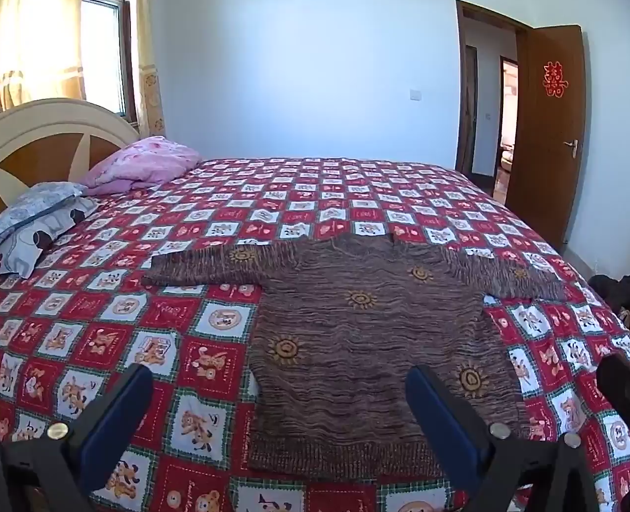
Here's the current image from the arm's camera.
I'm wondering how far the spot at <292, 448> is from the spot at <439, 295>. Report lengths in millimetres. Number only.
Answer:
363
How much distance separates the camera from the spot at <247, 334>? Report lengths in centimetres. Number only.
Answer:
43
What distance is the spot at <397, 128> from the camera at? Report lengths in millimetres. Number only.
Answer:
2393
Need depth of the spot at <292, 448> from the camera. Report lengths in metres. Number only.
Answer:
0.28
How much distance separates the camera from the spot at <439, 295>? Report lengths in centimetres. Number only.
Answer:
51
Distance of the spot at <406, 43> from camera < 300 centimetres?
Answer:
yes
